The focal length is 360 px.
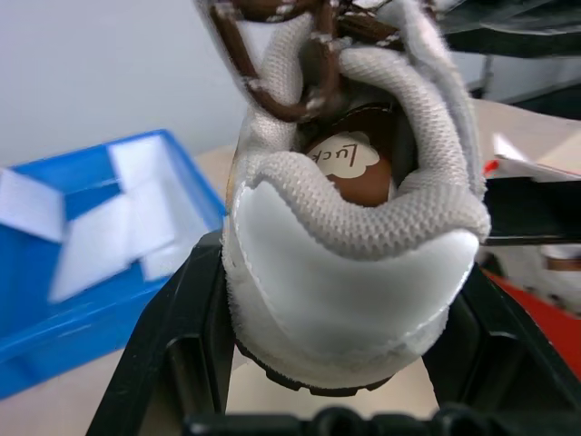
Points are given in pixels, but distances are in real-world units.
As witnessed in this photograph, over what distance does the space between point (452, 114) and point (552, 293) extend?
0.814 feet

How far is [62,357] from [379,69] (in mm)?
304

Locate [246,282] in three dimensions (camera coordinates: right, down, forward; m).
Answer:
(-0.008, 0.012, 0.065)

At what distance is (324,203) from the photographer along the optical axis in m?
0.057

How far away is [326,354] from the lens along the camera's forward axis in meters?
0.063

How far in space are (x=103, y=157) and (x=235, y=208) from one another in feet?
1.718

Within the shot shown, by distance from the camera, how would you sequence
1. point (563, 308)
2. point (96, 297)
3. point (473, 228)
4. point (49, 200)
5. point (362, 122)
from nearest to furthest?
point (473, 228)
point (362, 122)
point (563, 308)
point (96, 297)
point (49, 200)

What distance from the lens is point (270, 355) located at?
69mm

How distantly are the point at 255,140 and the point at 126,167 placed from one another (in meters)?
0.478

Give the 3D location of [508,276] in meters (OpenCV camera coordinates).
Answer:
(0.162, 0.042, 0.260)

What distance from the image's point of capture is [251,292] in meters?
0.065

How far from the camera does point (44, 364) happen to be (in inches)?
10.34

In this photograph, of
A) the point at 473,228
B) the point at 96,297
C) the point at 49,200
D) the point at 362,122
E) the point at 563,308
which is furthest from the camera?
the point at 49,200

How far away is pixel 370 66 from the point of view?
67 mm

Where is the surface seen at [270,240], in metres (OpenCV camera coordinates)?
(-0.003, 0.004, 0.060)

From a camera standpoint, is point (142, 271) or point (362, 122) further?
point (142, 271)

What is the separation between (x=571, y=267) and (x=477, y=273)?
231mm

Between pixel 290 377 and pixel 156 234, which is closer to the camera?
pixel 290 377

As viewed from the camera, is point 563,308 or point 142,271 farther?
point 142,271

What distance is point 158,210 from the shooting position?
0.413m

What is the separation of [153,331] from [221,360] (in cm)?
1.4

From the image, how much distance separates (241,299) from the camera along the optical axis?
0.225ft

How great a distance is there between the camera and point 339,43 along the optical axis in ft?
0.232
